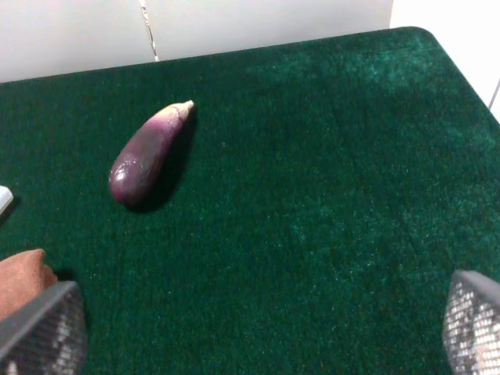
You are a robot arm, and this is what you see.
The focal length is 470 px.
the eggplant forward offset from the gripper tips along the gripper's pointing direction: 345 millimetres
the brown cloth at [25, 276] left/right of gripper: left
the brown cloth camera range: 397 millimetres
